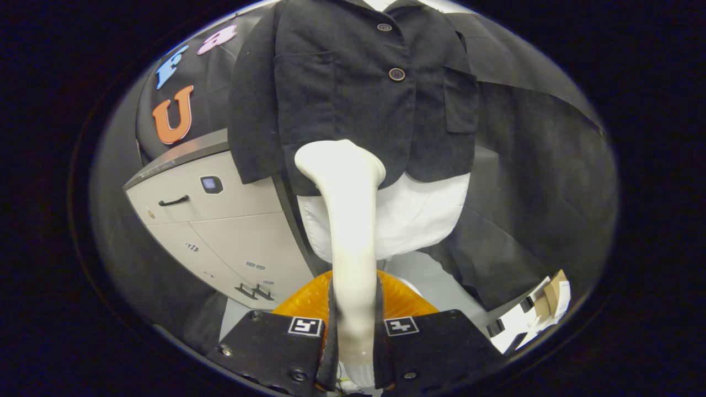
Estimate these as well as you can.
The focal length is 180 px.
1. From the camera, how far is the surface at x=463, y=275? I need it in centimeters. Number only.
84.3
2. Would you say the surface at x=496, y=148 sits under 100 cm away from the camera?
yes
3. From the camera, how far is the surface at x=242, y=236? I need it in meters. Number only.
0.341
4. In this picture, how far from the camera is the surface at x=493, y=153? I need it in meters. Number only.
0.596
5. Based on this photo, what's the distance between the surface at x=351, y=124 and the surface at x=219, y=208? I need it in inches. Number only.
12.2
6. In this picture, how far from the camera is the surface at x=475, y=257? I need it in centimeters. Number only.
76.2
